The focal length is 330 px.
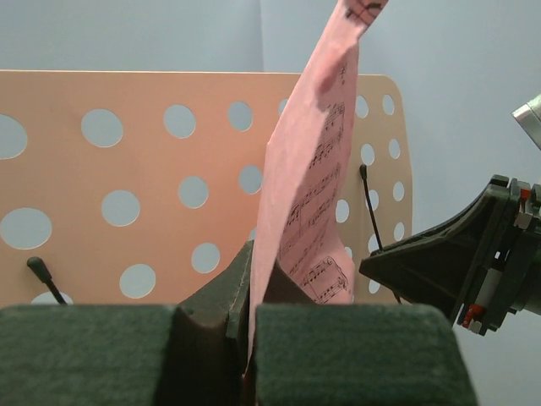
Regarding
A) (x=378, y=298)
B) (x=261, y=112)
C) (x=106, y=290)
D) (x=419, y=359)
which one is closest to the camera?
(x=419, y=359)

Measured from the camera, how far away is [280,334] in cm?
3.1

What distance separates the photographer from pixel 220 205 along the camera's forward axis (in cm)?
21.7

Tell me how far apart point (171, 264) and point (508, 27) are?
0.589 m

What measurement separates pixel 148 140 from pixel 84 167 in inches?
1.44

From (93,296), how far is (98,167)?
6.9 cm

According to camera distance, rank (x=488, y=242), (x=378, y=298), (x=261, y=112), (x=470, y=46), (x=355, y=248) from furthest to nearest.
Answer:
1. (x=470, y=46)
2. (x=378, y=298)
3. (x=355, y=248)
4. (x=261, y=112)
5. (x=488, y=242)

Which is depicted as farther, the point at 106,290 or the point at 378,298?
the point at 378,298

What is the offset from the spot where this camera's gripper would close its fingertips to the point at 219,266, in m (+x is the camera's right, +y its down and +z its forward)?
(-0.029, 0.020, 0.070)

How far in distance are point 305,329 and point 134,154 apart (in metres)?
0.181

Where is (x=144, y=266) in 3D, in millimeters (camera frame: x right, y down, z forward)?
(-75, 35, 191)

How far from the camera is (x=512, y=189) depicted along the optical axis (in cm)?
19.9

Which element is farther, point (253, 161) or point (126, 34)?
point (126, 34)

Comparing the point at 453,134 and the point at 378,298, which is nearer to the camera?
the point at 378,298

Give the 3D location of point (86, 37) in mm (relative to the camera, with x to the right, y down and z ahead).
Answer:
(-218, -198, 382)

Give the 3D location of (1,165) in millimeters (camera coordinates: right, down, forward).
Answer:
(-128, -20, 154)

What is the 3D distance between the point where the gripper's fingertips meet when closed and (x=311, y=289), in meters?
0.084

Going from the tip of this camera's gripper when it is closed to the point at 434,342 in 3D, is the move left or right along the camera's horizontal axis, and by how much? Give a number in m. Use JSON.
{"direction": "right", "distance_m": 0.022}

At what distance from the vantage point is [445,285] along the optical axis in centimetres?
23.3

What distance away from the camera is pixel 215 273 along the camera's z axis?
0.712 ft

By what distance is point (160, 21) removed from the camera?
1.421 feet

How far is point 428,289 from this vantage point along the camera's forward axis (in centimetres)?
24.3

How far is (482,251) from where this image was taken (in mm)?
205

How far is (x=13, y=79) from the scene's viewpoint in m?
0.158

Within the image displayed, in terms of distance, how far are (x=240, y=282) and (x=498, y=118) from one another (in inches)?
22.79

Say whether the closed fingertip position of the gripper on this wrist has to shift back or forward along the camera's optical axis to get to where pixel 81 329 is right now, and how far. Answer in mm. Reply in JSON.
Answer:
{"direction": "back", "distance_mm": 117}

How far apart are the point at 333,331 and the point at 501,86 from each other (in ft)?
2.038
